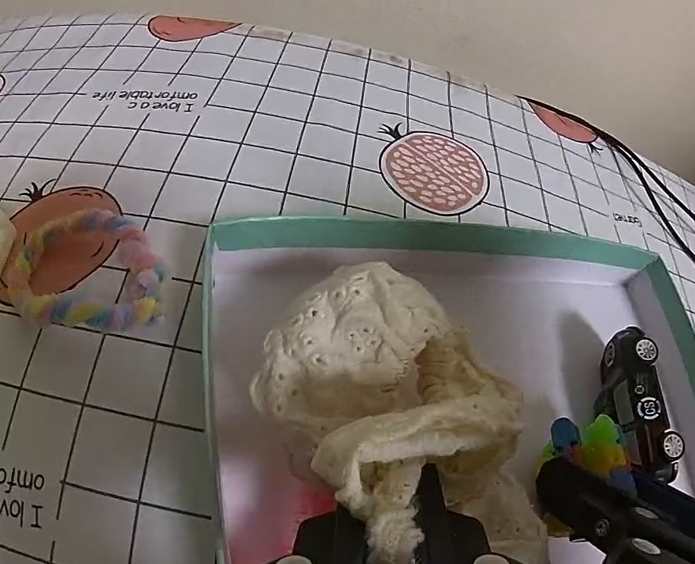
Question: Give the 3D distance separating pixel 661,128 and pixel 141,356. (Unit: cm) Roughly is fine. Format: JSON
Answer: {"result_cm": 42}

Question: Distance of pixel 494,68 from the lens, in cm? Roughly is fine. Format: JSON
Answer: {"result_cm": 33}

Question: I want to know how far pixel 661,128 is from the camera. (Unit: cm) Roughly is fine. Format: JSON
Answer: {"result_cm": 33}

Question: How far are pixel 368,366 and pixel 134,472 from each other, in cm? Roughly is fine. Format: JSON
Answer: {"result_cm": 9}

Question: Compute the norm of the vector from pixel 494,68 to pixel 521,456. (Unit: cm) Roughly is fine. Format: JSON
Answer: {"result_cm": 29}

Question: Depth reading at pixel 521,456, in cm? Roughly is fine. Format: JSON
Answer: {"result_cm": 17}

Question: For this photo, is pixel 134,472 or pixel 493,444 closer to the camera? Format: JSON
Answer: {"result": "pixel 493,444"}

